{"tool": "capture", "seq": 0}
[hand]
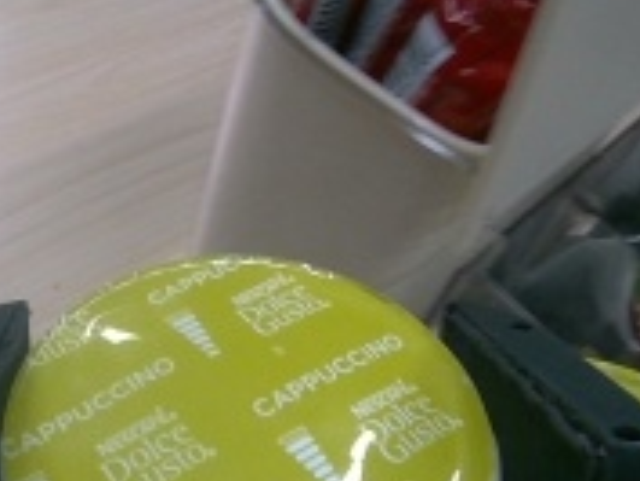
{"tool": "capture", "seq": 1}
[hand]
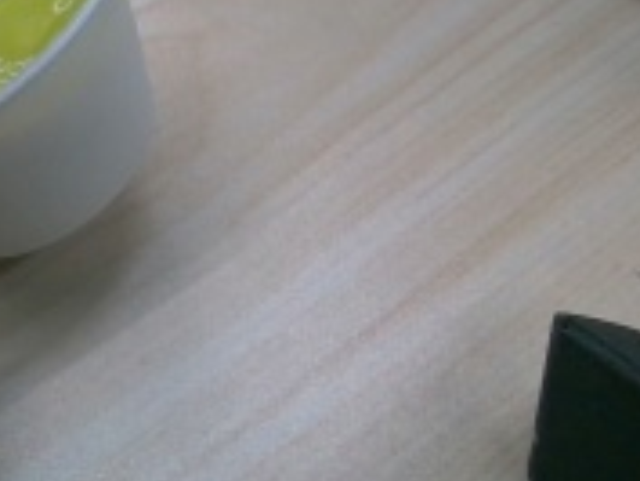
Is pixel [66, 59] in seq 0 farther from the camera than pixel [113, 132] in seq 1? yep
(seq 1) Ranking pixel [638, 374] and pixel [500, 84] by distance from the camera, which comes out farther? pixel [500, 84]
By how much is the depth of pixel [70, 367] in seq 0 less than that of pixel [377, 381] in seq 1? 0.026m
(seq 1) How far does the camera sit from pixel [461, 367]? approximately 0.116m
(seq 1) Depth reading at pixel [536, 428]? approximately 0.108m
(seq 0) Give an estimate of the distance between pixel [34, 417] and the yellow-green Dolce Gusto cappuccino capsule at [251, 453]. approximately 0.024m
